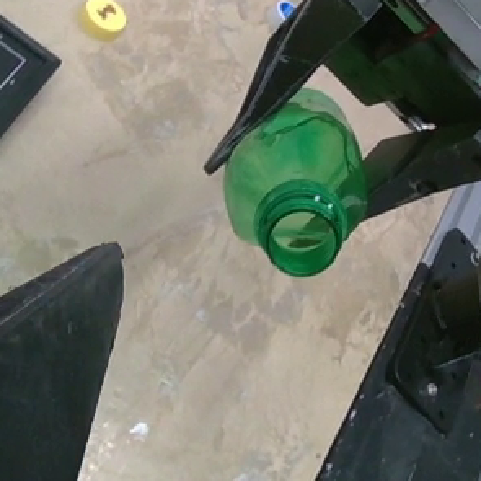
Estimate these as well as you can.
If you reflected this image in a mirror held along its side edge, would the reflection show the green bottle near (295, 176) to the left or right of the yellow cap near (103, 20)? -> left
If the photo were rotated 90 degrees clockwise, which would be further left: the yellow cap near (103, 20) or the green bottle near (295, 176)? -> the green bottle
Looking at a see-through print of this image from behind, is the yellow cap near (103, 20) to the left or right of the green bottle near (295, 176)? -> right
